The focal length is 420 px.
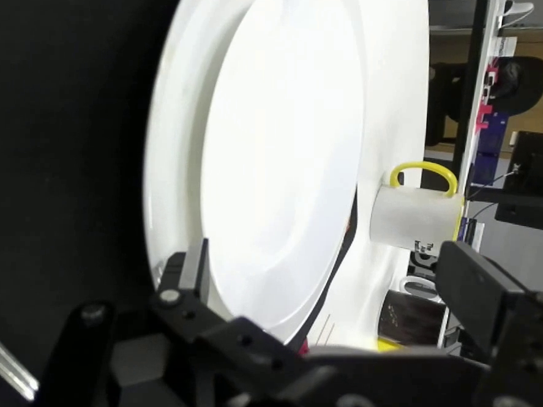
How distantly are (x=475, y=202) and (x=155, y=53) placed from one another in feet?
9.369

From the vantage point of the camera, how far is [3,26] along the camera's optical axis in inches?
4.28

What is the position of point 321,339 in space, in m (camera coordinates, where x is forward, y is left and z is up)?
(0.453, -0.053, -0.146)

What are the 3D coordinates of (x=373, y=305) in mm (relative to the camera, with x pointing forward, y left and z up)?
(676, -160, -161)

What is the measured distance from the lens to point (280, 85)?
0.245m

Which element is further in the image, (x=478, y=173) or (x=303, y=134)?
(x=478, y=173)

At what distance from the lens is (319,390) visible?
7.8 cm

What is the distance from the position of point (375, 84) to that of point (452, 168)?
6.734 ft

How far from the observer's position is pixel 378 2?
39.3 cm

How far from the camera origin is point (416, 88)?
63.0cm

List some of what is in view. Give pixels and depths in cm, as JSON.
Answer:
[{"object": "yellow-handled mug", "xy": [413, 218], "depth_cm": 51.8}, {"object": "big plate", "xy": [172, 183], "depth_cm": 15.5}, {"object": "black mug", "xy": [411, 317], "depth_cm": 72.5}, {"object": "small plate", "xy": [283, 134], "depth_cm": 26.1}]

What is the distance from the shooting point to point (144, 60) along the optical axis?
155mm

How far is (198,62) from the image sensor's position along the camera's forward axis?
15.6 cm

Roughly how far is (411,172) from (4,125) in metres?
0.687

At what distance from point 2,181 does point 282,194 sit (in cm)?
18.3

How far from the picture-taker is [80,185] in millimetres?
140

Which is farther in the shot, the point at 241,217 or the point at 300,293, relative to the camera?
the point at 300,293

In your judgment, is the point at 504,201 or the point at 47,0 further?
the point at 504,201
